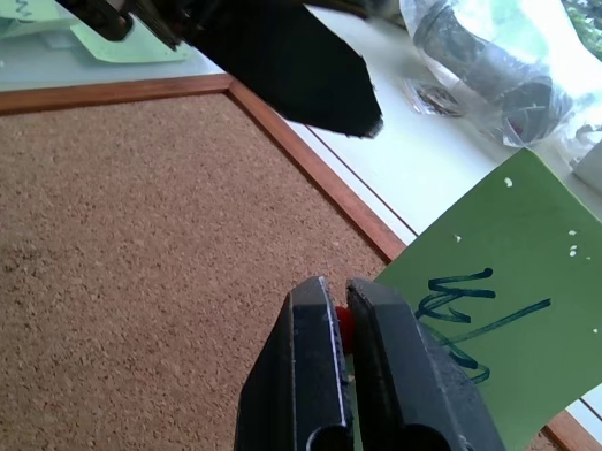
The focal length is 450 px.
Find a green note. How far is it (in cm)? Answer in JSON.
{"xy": [509, 334], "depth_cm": 10.5}
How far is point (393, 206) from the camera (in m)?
0.25
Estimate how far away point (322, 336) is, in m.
0.07
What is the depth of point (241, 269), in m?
0.20
